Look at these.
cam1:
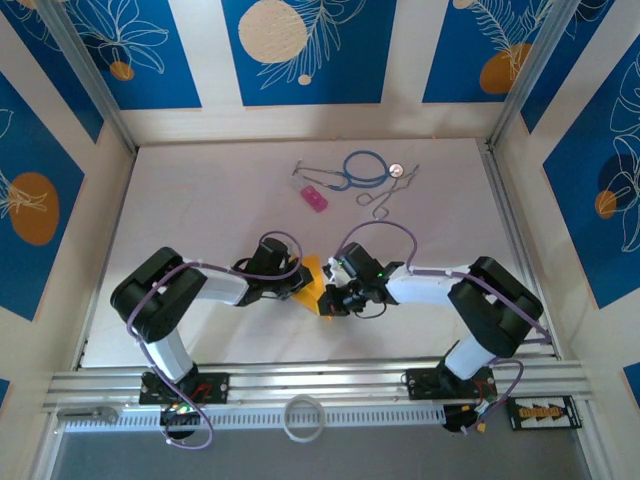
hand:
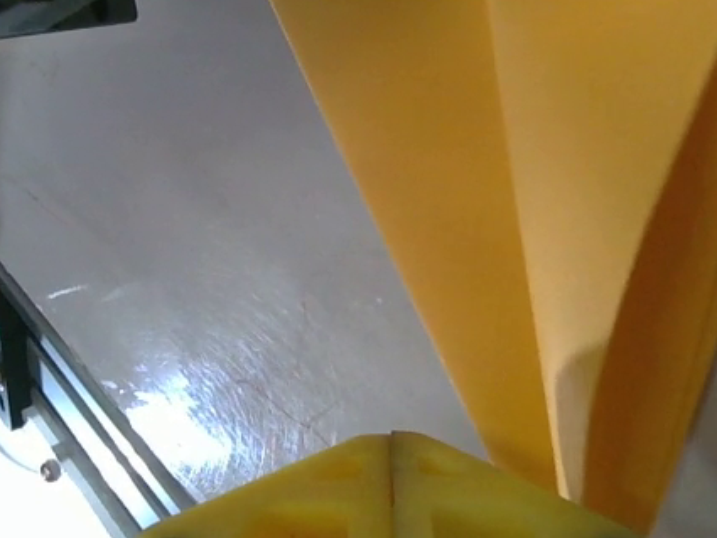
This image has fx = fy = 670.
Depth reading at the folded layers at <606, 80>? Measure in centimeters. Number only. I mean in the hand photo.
7.8

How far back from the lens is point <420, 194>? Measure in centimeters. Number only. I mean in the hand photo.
10.7

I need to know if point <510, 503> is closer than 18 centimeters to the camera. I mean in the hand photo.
Yes

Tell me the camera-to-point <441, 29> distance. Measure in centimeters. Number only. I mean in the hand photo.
9.4

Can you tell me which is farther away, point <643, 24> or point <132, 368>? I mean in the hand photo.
point <132, 368>

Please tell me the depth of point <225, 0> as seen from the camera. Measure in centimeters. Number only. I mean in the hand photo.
12.7

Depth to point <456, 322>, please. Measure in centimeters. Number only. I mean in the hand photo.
11.0

